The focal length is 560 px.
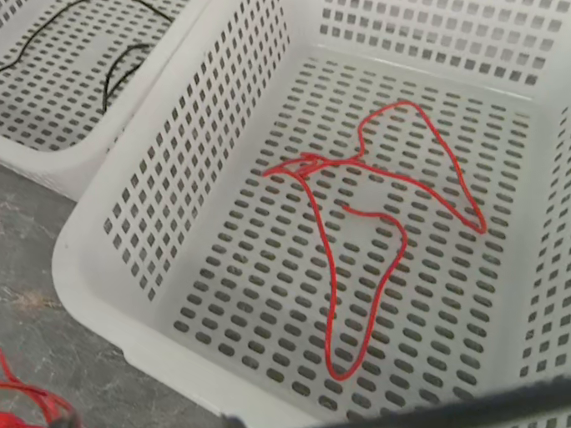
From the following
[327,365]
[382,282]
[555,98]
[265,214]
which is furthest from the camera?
[555,98]

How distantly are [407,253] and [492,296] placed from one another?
0.051 meters

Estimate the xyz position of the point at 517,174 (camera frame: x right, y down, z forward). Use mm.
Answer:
(151, -29, 438)

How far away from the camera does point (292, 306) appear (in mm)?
379

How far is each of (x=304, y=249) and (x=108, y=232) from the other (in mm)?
143

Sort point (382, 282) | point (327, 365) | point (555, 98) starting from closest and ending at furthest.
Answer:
1. point (327, 365)
2. point (382, 282)
3. point (555, 98)

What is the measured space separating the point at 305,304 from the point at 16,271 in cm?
20.4

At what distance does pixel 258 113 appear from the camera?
44.9cm

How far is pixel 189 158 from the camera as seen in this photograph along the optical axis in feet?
1.221

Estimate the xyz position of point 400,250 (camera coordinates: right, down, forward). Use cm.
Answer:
(6.7, 1.9, 39.4)

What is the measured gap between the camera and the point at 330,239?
0.409 meters

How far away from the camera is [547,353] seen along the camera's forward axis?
342 millimetres

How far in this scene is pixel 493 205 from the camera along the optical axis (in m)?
0.426

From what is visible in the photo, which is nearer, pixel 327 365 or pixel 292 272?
pixel 327 365

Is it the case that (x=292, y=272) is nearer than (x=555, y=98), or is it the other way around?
(x=292, y=272)

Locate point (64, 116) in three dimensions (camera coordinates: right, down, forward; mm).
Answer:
(-188, -77, 449)

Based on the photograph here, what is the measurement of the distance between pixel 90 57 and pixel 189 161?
190 mm

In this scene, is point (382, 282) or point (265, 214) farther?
point (265, 214)

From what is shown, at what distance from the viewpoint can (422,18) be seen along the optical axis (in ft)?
1.506

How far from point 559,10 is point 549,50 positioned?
0.028m

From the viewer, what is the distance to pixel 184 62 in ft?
1.148

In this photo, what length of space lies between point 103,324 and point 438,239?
0.237 meters

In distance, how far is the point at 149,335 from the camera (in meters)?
0.262
